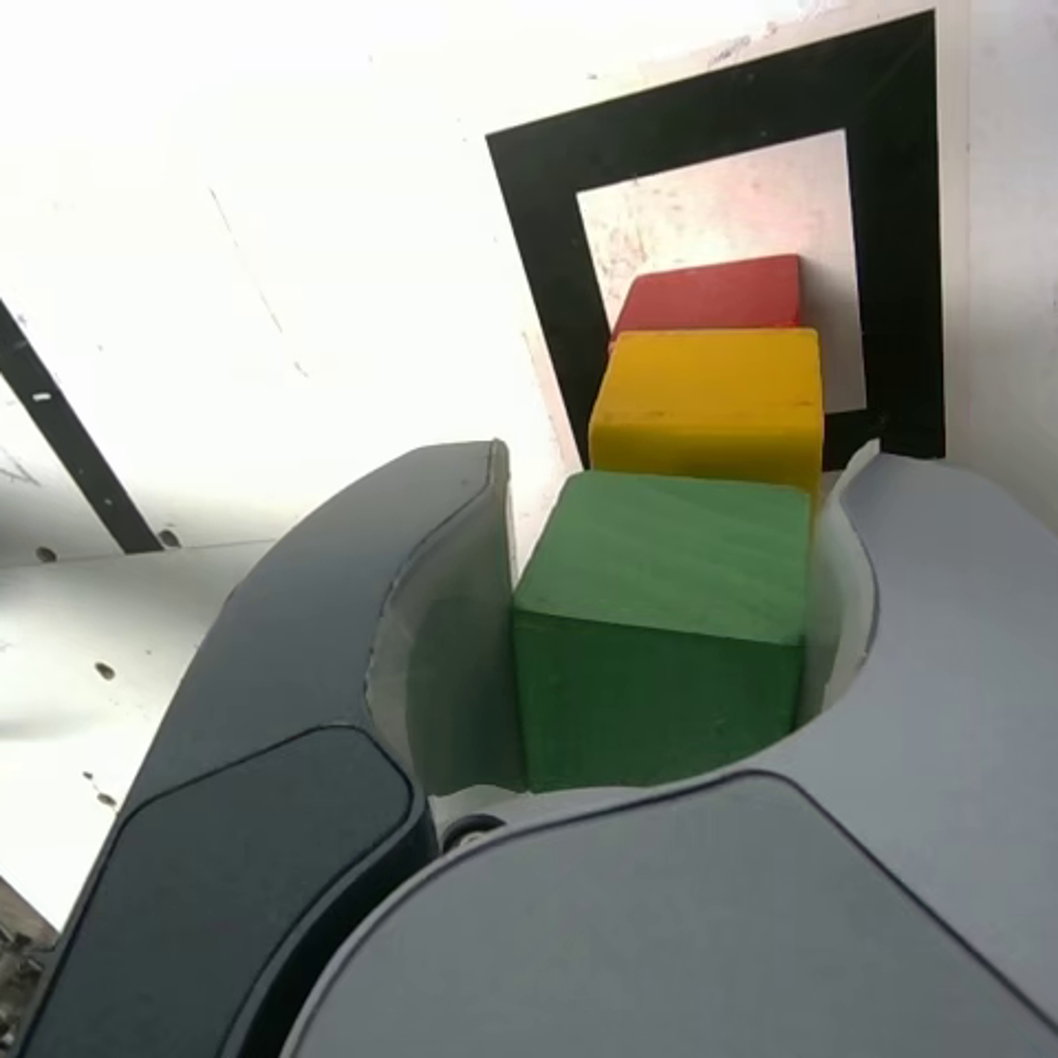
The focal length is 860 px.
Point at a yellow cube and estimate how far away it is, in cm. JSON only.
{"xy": [761, 428], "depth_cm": 13.9}
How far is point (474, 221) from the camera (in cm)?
21.9
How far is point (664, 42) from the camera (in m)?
0.185
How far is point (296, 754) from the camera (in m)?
0.073
